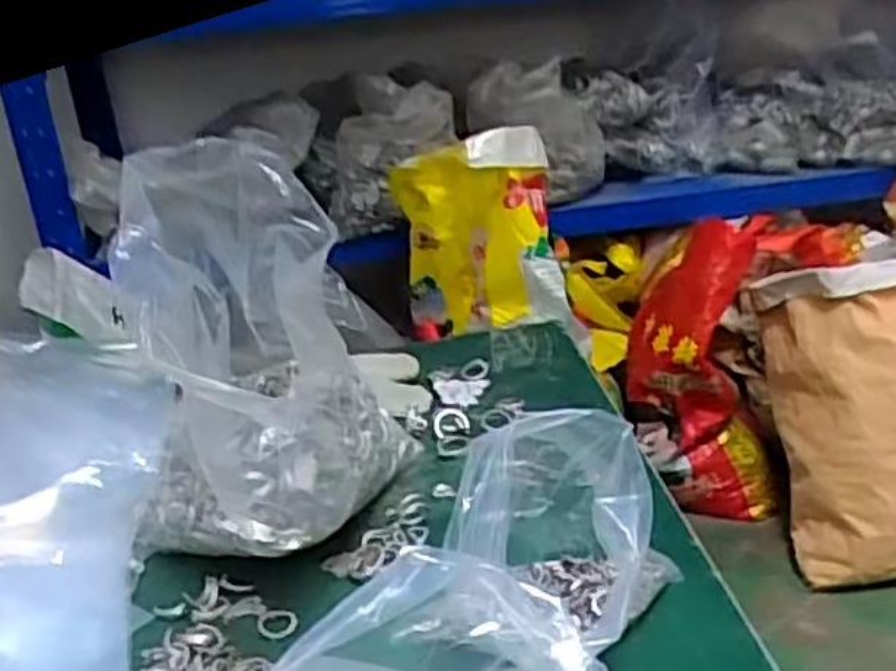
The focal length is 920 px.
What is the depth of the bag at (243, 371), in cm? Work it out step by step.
Edge pixels: (251, 142), (251, 556)
True span ~ 22.9 cm
Apparent span = 556 - 142 = 414 px
Depth = focal length * true span / apparent span = 920 * 22.9 / 414 = 50.9 cm
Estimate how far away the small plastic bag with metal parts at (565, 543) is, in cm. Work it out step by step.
Edge pixels: (475, 439), (676, 582)
True span ~ 11.3 cm
Apparent span = sqrt((676 - 475)**2 + (582 - 439)**2) = 247 px
Depth = focal length * true span / apparent span = 920 * 11.3 / 247 = 42.1 cm
